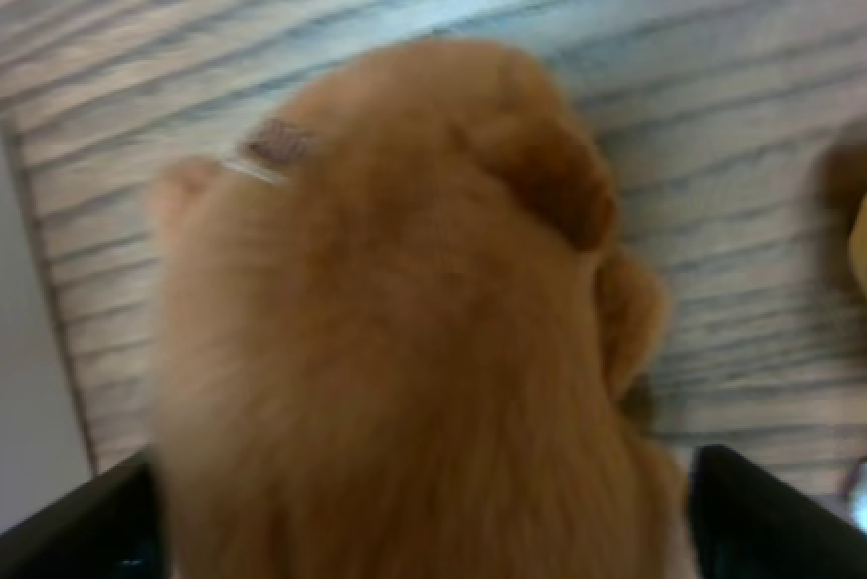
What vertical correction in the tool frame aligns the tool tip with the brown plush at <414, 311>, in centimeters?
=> up by 2.7
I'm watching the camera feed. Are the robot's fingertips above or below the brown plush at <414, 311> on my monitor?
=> below
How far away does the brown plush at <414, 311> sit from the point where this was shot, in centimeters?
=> 8.7
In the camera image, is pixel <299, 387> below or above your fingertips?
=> above
